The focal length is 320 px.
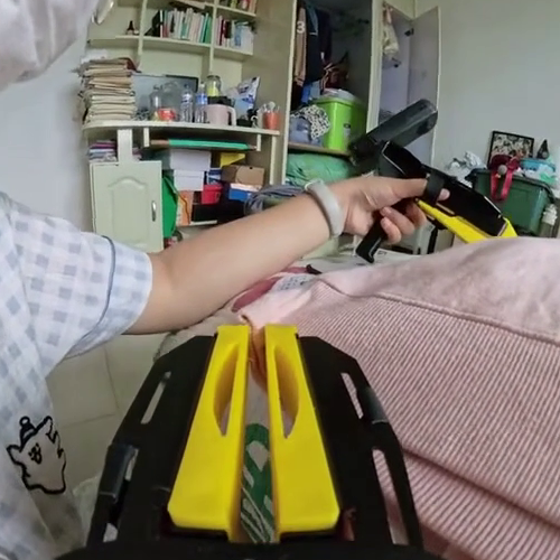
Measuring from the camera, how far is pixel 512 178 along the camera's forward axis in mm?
1775

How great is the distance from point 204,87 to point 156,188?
0.954m

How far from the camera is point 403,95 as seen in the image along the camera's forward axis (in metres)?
2.664

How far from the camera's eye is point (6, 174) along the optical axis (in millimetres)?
1678

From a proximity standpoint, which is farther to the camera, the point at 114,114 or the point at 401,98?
the point at 401,98

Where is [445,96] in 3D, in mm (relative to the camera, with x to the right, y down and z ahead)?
(1422, -1624, 2341)

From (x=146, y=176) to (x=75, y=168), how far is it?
2.398 feet

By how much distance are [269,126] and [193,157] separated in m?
0.573

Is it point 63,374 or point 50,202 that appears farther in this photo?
point 50,202

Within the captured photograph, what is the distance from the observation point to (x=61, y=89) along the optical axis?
1738mm

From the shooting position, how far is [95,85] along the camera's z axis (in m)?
1.476

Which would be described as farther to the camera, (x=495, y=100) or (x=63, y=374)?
(x=495, y=100)

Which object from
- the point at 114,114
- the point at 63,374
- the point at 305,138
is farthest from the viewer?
the point at 305,138

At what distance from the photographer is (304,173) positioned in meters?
2.331

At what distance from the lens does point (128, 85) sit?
157.4 cm

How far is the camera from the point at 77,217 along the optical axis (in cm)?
205.9

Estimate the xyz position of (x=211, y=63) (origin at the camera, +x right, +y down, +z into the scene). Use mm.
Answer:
(-492, -1680, 2127)

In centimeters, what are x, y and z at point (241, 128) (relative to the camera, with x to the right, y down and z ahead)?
(-24.0, -100.4, 198.1)

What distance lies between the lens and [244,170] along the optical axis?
215.1 cm

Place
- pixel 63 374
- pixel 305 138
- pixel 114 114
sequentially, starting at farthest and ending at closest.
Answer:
pixel 305 138 → pixel 114 114 → pixel 63 374

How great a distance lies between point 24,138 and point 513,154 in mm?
3541

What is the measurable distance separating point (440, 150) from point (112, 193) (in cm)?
254.7

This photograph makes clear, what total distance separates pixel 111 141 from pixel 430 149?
2.468 metres
